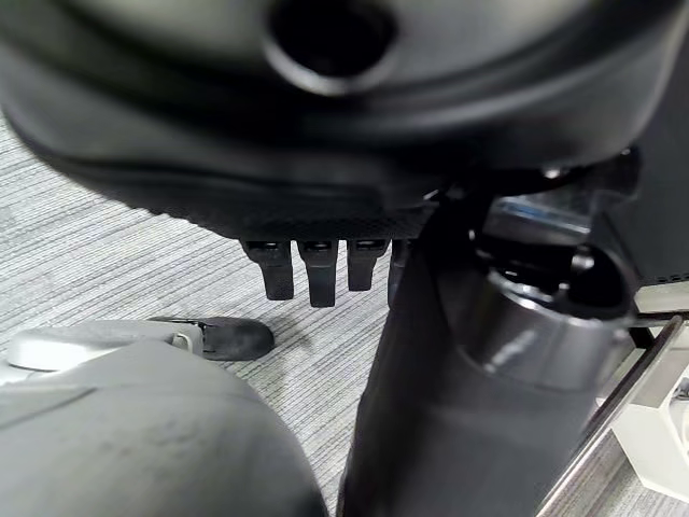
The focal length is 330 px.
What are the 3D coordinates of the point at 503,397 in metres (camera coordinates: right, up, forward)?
(0.027, -0.024, 0.062)

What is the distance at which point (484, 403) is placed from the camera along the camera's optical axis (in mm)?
63

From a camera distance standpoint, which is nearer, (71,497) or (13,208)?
(71,497)

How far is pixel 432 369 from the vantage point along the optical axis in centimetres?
6.7

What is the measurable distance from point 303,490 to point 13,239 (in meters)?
0.612

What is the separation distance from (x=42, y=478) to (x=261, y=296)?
19.39 inches

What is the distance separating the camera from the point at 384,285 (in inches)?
25.15

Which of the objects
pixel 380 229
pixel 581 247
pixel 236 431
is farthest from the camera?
pixel 236 431

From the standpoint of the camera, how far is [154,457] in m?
0.094

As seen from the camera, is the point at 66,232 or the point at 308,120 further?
the point at 66,232

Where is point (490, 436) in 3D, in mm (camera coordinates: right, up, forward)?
(26, -33, 65)

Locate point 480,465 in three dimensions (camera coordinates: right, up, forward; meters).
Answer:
(0.025, -0.040, 0.068)

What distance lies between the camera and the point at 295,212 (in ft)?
0.243

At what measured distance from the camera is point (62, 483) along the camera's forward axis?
0.082 metres

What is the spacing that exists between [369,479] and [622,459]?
1037 millimetres

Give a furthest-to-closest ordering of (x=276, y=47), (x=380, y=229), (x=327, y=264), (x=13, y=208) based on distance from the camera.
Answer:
(x=13, y=208) > (x=327, y=264) > (x=380, y=229) > (x=276, y=47)

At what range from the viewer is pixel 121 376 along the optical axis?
5.12 inches

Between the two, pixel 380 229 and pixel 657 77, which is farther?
pixel 380 229

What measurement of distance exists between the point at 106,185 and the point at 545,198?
8.3 centimetres

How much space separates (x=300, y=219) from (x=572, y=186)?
5.7cm

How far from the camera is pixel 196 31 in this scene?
0.137 feet

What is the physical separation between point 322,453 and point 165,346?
514mm

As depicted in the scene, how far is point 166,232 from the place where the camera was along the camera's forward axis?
525mm
